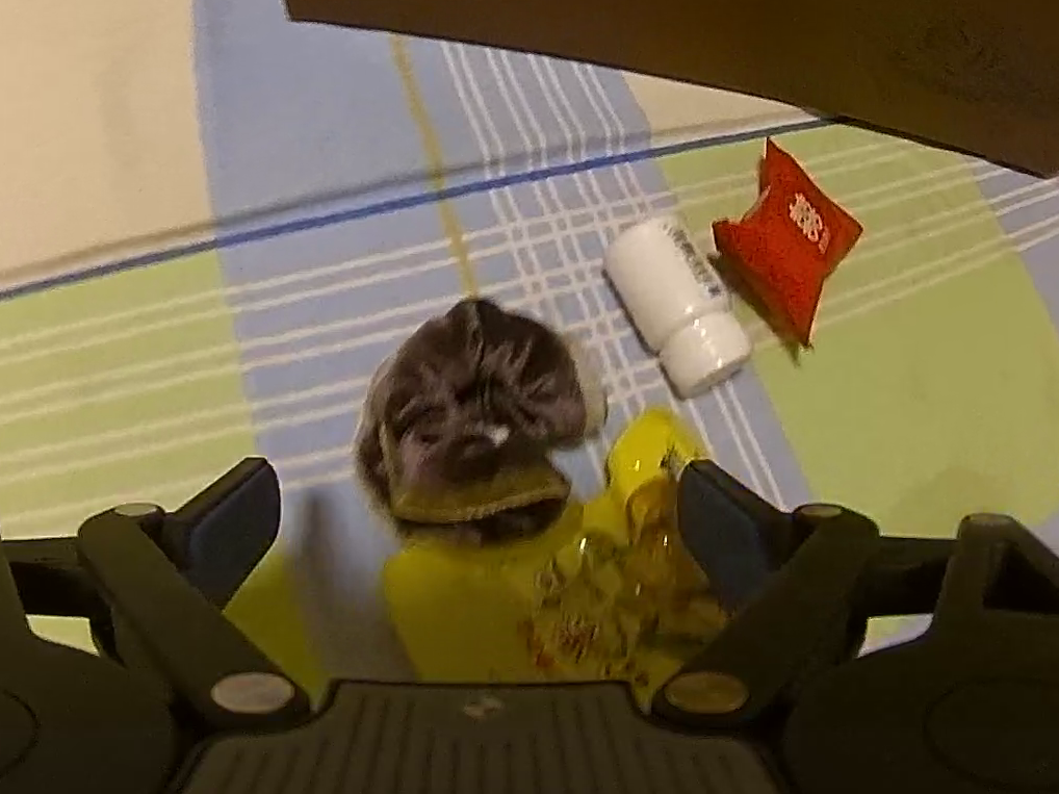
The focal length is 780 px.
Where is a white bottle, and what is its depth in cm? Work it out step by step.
Location: (675, 295)
Edges: (636, 226), (719, 380)
Apparent span = √((719 - 636)² + (380 - 226)²) = 175 px
Physical span ≈ 4.9 cm
Depth = focal length · physical span / apparent span = 780 · 4.9 / 175 = 21.8 cm
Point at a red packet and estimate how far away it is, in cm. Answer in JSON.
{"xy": [790, 237], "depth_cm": 22.2}
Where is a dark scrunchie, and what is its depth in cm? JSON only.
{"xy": [475, 419], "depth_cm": 17.4}
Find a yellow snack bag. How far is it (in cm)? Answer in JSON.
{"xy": [585, 591], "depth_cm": 17.9}
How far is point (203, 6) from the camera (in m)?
0.26
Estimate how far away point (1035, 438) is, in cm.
23.0
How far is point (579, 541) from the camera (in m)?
0.19
